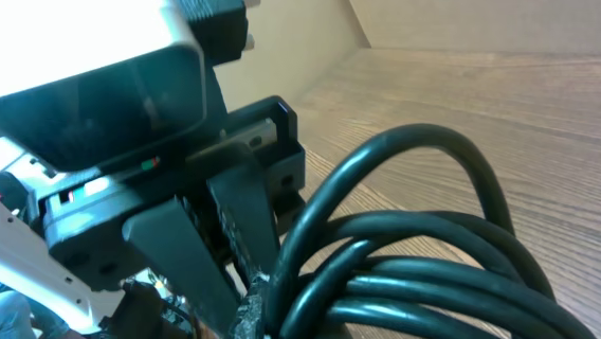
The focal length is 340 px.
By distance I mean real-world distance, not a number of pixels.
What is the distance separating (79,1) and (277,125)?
9.1 centimetres

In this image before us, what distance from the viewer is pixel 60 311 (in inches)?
15.44

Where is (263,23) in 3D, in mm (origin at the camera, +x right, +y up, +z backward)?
(-101, 403, -953)

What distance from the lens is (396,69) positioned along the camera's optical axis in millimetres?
844

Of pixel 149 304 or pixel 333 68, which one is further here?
pixel 333 68

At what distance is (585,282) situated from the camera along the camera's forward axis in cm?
31.9

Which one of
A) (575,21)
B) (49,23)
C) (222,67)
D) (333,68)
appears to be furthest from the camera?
(333,68)

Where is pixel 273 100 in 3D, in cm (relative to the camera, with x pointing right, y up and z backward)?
(-1.1, 2.9, -14.5)

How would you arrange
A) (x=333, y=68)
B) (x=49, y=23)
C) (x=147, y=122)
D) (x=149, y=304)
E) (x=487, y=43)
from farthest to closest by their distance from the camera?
(x=333, y=68)
(x=487, y=43)
(x=149, y=304)
(x=147, y=122)
(x=49, y=23)

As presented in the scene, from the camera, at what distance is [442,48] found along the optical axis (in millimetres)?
786

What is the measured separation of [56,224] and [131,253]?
1.09 inches

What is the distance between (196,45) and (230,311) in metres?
0.075

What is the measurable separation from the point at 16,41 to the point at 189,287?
0.243 ft

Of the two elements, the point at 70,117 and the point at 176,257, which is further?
the point at 176,257

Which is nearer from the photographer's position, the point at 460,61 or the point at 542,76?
the point at 542,76

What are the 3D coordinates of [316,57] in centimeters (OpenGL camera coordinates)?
(5.0, 33.9, -104.5)

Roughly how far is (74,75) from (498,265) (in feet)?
0.308

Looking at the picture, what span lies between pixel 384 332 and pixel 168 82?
39.3 centimetres

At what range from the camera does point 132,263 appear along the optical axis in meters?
0.132

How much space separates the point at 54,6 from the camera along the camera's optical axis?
0.206ft

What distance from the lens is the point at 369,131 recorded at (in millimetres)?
703

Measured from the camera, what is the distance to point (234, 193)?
0.117m

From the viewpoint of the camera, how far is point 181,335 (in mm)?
495
